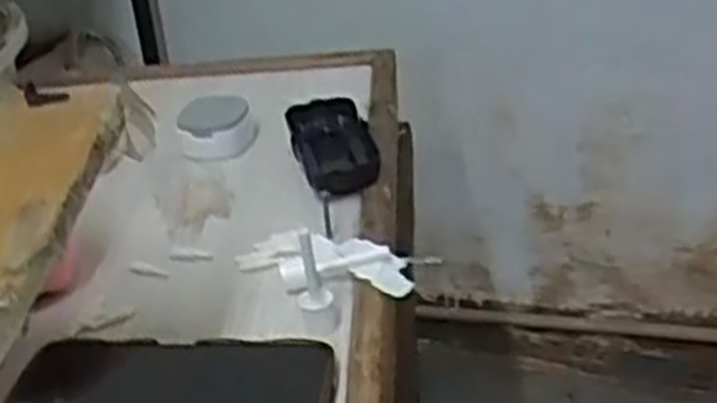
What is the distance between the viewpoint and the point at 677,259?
58.55 inches

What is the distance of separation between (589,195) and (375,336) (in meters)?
1.078

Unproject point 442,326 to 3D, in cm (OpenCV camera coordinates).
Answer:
(14.2, 21.2, 170.4)

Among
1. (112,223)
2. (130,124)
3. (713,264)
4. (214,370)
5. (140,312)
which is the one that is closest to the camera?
(130,124)

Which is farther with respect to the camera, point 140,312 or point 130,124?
point 140,312

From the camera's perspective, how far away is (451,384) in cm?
169.5

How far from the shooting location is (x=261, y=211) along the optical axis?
0.677 metres

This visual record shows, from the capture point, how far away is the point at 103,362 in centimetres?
54.7

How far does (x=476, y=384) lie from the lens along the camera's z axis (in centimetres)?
168.4

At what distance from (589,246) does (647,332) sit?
0.157 m

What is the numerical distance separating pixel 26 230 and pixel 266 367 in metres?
0.179

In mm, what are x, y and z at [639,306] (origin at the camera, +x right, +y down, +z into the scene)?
(425, 159, 1542)

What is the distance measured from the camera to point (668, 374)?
1577 mm

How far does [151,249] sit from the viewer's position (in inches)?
26.12

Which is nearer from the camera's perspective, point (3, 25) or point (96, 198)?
point (96, 198)

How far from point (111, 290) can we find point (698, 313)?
1.113 meters

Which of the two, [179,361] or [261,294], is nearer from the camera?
[179,361]

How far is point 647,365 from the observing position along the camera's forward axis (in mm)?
1589

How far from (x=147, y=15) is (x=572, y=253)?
0.753m

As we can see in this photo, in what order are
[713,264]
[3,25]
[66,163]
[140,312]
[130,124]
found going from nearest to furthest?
[66,163] → [130,124] → [140,312] → [3,25] → [713,264]

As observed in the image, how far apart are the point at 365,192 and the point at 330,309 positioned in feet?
0.478

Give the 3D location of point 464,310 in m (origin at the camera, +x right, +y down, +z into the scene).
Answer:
(0.177, 0.182, 1.686)

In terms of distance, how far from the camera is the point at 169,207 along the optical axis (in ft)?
2.247
